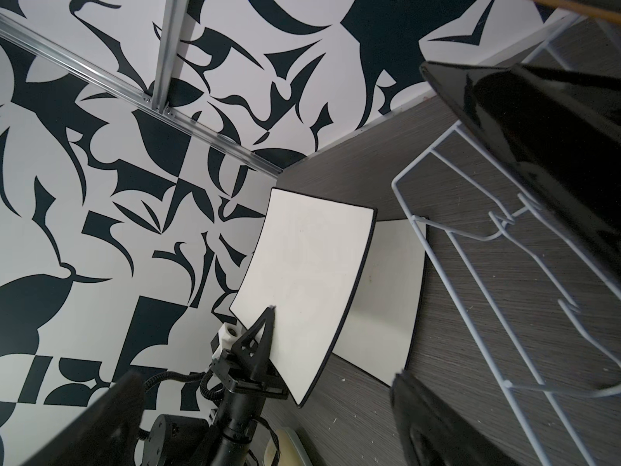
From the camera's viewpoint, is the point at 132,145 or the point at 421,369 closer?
the point at 421,369

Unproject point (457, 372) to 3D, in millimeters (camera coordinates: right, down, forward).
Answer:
(158, 144, 316)

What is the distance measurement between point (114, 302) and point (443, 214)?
2.390 ft

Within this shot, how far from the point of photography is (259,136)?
0.742 metres

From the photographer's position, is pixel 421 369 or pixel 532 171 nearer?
pixel 532 171

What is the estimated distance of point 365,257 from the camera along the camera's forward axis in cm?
29.4

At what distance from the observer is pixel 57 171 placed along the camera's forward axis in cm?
53.4

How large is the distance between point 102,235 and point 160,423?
504 mm

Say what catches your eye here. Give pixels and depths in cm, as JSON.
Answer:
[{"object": "dark plates", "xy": [557, 141], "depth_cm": 13.3}]

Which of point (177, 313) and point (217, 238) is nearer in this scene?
point (177, 313)

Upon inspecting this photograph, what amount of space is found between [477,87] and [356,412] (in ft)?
1.276

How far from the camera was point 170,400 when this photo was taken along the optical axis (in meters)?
0.672

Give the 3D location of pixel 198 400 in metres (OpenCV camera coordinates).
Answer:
(-0.329, 0.460, 0.717)

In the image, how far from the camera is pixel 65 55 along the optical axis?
1.766ft

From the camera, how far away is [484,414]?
29.0 centimetres

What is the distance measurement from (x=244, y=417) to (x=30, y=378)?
0.564m

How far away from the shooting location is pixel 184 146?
0.724m

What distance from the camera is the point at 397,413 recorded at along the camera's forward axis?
0.097 meters
